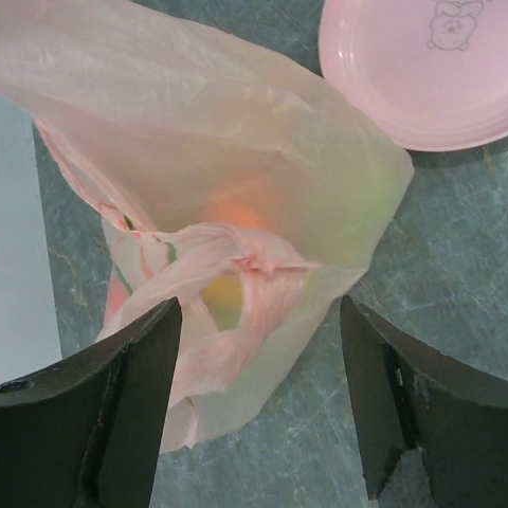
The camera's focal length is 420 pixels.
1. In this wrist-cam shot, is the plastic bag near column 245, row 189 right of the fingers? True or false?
False
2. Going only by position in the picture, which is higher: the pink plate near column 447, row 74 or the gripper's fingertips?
The pink plate near column 447, row 74
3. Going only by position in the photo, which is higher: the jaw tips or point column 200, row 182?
Point column 200, row 182
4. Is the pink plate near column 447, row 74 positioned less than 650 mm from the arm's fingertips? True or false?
True
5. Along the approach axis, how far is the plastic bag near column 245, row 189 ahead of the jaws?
141 mm
